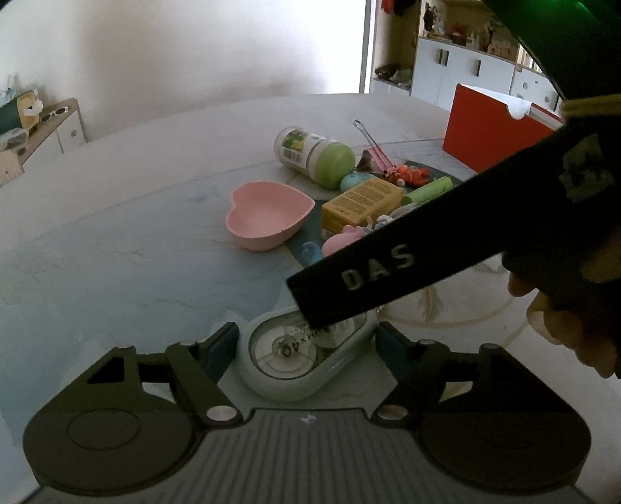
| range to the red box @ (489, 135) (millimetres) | 281 |
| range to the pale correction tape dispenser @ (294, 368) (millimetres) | 127 |
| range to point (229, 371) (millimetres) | 148 |
